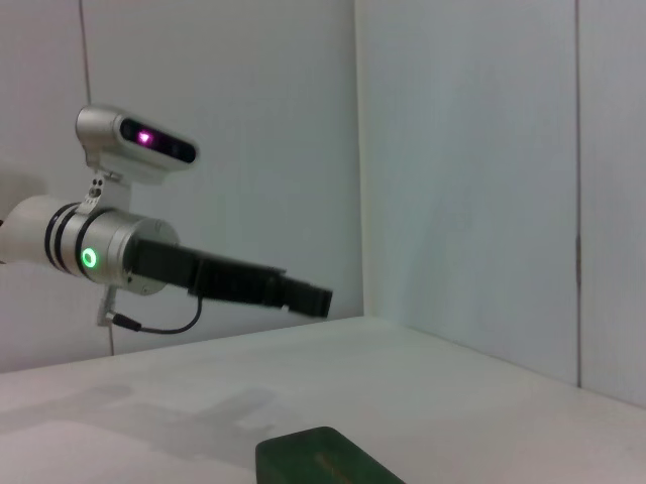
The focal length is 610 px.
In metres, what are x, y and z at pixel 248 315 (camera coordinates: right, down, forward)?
(-0.122, 0.108, 0.922)

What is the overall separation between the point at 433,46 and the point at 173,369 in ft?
1.75

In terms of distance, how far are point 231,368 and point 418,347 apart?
0.838ft

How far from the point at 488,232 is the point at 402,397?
239 millimetres

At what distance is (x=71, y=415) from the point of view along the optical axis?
2.032 ft

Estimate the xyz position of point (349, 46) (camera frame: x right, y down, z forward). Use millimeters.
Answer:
(31, -306, 954)

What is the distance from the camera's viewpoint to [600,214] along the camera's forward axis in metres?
0.62

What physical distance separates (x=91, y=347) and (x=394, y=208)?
46.9cm

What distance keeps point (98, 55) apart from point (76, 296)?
305mm

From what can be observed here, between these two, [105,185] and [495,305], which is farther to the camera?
[495,305]

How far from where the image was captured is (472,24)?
0.74m

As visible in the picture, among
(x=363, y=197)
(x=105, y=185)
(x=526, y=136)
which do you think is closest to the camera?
(x=105, y=185)

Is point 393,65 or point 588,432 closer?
point 588,432

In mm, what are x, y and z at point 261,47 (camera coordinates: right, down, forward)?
(-97, -280, 876)

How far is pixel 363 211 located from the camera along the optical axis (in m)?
1.00

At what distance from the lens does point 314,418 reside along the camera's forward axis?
0.60m

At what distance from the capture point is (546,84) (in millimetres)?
658

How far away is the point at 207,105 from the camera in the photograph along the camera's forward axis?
0.85 meters

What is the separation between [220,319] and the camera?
0.90 metres

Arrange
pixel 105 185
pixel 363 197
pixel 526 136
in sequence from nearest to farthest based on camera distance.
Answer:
pixel 105 185 < pixel 526 136 < pixel 363 197

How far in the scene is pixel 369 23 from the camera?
3.040 feet

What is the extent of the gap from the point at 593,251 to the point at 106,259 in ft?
1.54
